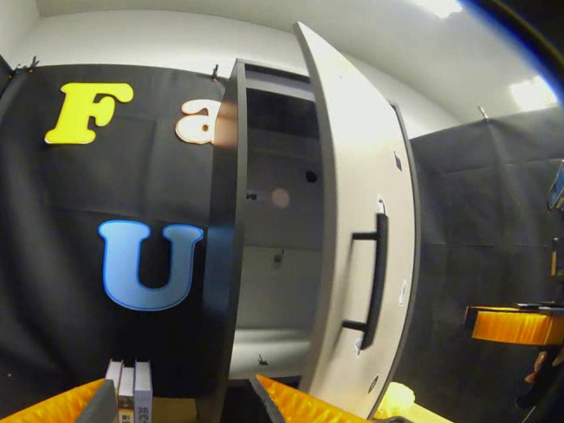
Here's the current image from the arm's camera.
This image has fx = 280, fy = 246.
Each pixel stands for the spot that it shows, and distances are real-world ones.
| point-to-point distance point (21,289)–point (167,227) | 52.9 cm |
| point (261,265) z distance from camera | 71.5 cm |
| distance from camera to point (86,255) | 64.8 cm |
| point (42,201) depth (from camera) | 60.7 cm |
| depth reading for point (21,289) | 51.7 cm |
